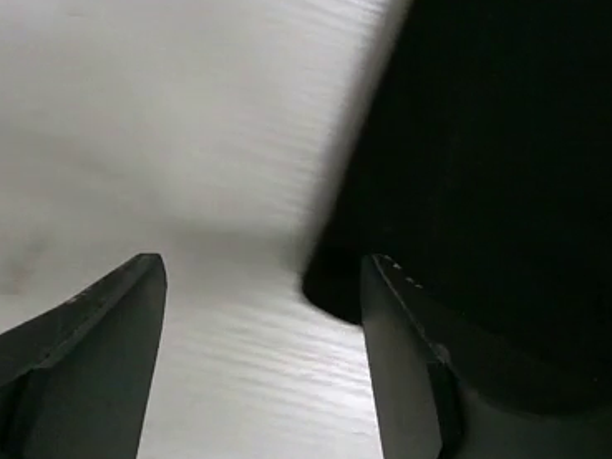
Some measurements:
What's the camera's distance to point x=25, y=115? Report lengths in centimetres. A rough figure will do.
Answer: 15 centimetres
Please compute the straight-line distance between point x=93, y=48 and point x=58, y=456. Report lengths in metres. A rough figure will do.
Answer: 0.10 metres
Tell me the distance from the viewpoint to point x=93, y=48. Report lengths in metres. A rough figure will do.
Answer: 0.15 metres
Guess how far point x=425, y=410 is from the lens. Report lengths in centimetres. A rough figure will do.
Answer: 9 centimetres
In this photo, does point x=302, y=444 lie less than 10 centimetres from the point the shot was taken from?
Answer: No
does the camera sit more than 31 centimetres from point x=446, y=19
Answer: No
